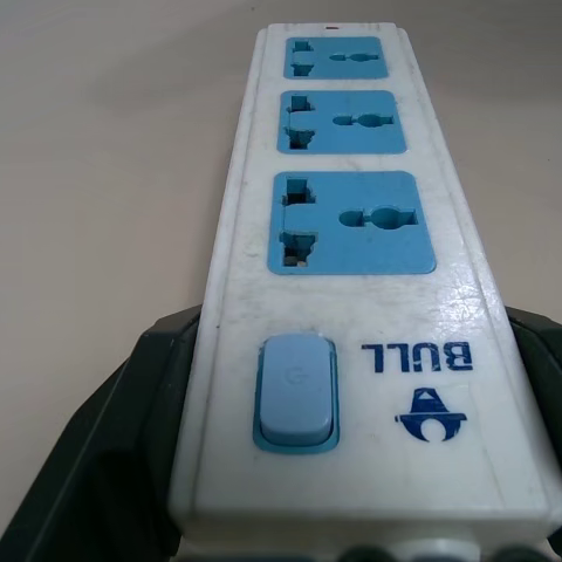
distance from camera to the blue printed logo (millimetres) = 70
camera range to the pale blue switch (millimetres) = 69
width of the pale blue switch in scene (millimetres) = 13
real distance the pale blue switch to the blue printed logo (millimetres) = 21
